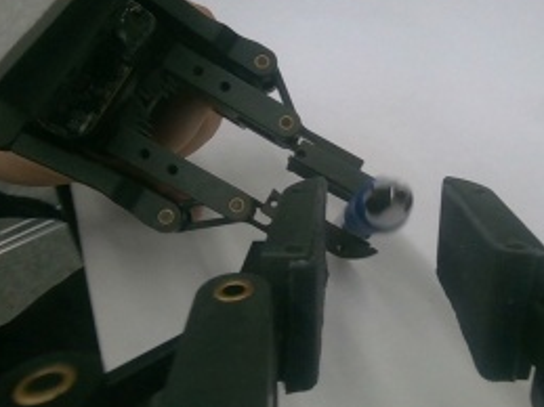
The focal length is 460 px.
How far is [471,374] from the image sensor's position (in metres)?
0.173

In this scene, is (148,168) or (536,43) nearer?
(148,168)

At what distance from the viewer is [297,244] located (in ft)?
0.240

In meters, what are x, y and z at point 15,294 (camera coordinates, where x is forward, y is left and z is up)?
(1.042, 0.531, -0.190)

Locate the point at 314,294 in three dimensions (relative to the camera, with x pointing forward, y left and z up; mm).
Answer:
(70, -7, -14)

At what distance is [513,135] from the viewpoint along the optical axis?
0.821ft

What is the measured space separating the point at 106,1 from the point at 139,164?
0.165 feet

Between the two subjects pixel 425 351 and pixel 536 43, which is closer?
pixel 425 351

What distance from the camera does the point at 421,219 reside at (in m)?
0.227

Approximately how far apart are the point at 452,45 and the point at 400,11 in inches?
2.67

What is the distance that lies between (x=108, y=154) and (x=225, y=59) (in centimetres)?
4.9

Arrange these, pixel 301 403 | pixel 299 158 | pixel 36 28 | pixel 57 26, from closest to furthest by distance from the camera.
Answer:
1. pixel 36 28
2. pixel 57 26
3. pixel 299 158
4. pixel 301 403

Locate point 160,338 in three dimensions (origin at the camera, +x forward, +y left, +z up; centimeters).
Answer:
(21.6, 4.9, -6.1)

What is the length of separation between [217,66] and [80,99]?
1.72 inches

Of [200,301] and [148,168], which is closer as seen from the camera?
[200,301]

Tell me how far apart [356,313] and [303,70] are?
199 mm

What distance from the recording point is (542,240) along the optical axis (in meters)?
0.203

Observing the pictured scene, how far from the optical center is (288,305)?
6.9 centimetres

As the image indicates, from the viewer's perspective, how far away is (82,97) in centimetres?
14.8

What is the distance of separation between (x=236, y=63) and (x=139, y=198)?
0.054 meters

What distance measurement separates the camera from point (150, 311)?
227mm

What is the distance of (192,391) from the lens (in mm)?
51

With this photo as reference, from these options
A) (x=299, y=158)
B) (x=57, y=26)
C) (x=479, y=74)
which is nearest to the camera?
(x=57, y=26)
